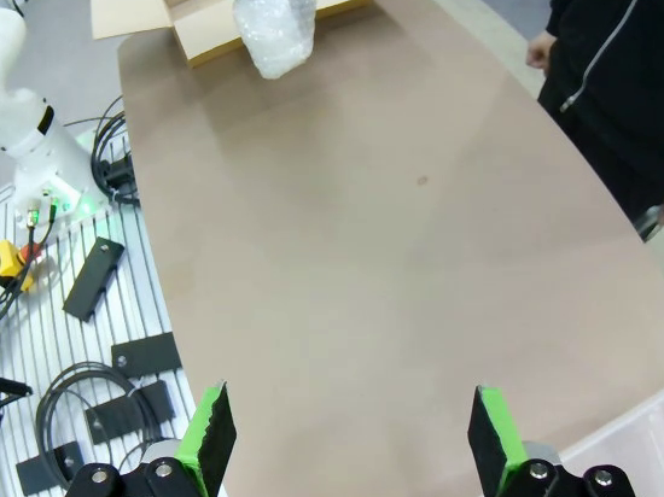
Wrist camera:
(1) Compute the depth of point x=234, y=158 in camera coordinates. I need it in centimeters.
Solution: 59.1 centimeters
(2) Check which of point x=303, y=107 and point x=377, y=258 is farther from the camera.
Solution: Point x=303, y=107
(3) Okay, how far behind point x=228, y=385 does point x=462, y=7 sit in centimeters?
Solution: 157.7 centimeters
(4) farther from camera: point x=204, y=110 or point x=129, y=462?
Solution: Point x=204, y=110
(5) Using depth, how far is point x=228, y=385 from point x=129, y=462 in centimeters?
Solution: 26.2 centimeters
